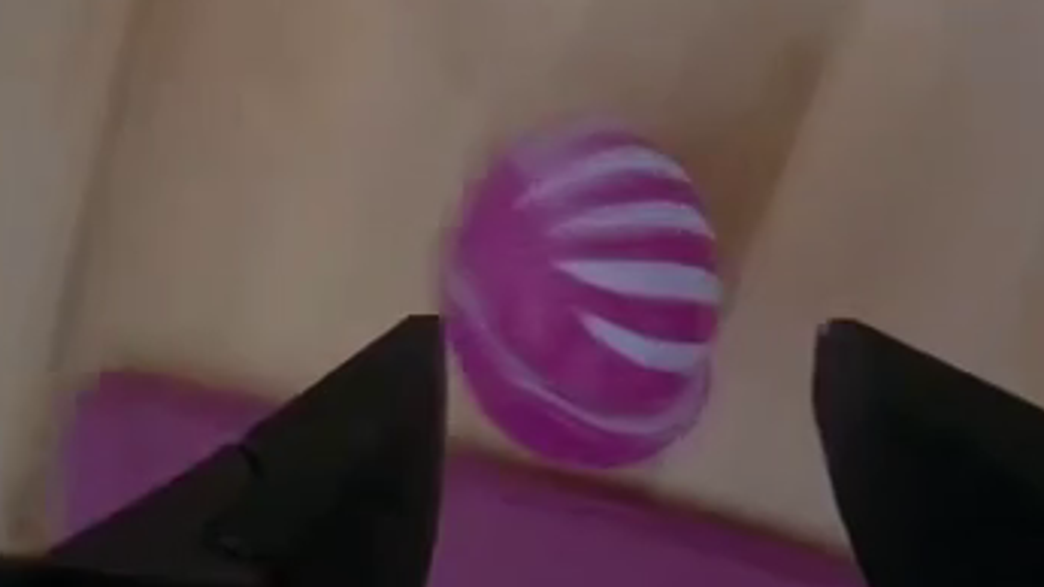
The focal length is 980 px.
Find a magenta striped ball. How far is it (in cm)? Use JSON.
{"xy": [591, 291], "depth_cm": 15.3}
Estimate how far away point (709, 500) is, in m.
0.20
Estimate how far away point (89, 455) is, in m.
0.22
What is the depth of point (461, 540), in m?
0.20
